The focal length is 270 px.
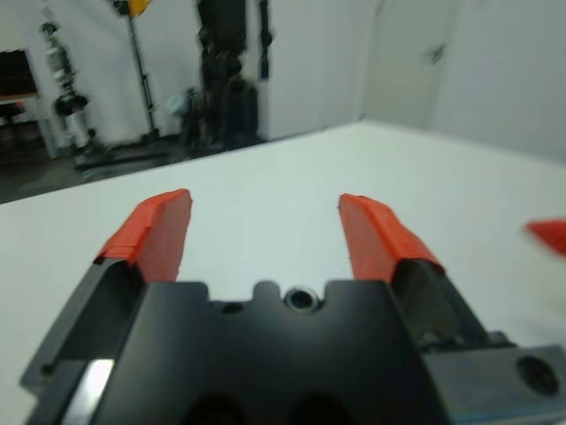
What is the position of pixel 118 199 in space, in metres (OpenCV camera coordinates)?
(-0.270, -0.042, 0.485)

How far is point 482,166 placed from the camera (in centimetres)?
56.0

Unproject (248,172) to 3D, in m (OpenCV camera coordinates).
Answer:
(-0.037, -0.110, 0.579)

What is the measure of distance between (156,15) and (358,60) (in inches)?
74.25

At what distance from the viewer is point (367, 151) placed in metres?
0.666

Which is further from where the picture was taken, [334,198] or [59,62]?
[59,62]

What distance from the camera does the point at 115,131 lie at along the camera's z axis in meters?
2.421

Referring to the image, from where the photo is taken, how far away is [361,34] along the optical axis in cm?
254.2

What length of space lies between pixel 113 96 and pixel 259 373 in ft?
9.309

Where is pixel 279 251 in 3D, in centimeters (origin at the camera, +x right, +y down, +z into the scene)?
(1.6, 3.6, 33.1)

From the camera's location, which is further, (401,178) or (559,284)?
(401,178)

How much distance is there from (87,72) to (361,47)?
2.487 m

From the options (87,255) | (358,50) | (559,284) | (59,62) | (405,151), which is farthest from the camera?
(358,50)

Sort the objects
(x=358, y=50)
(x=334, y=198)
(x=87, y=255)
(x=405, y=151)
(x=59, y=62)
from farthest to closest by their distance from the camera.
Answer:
1. (x=358, y=50)
2. (x=59, y=62)
3. (x=405, y=151)
4. (x=334, y=198)
5. (x=87, y=255)

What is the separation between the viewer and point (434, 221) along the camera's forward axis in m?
0.376

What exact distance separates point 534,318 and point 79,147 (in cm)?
279.6

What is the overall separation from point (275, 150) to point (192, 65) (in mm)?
2133

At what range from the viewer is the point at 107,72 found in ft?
7.236

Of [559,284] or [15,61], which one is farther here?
[15,61]

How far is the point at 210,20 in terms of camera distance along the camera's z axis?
1.157m

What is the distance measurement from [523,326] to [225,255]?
297 mm

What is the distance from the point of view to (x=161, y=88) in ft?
7.691

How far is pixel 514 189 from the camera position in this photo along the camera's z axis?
454 millimetres
